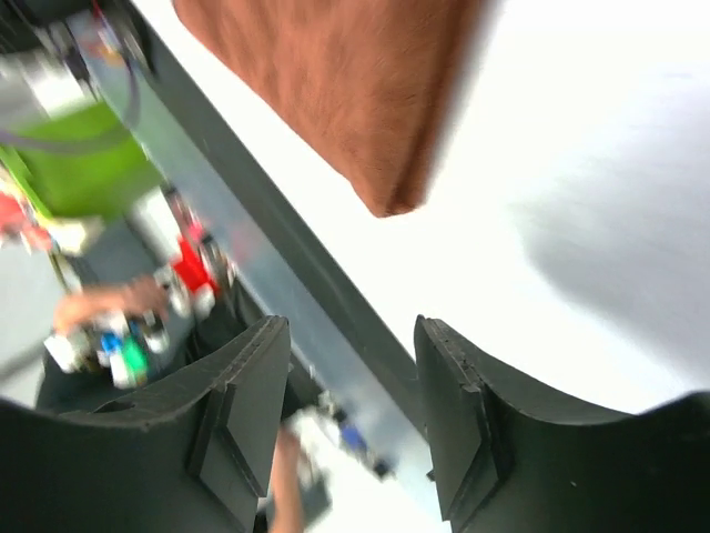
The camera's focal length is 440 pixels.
Q: my fingertips and the rust-brown towel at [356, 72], less than 2 inches apart? (yes/no)
A: no
